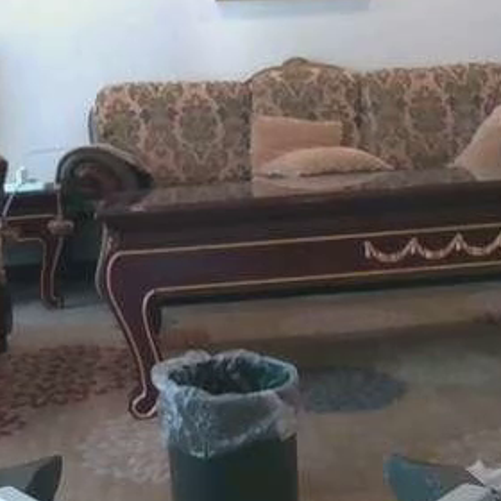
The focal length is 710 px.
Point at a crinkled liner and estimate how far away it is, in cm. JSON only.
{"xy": [224, 401], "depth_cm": 106.7}
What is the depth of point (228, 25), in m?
3.611
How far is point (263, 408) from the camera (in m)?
1.076
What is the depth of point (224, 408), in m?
1.071
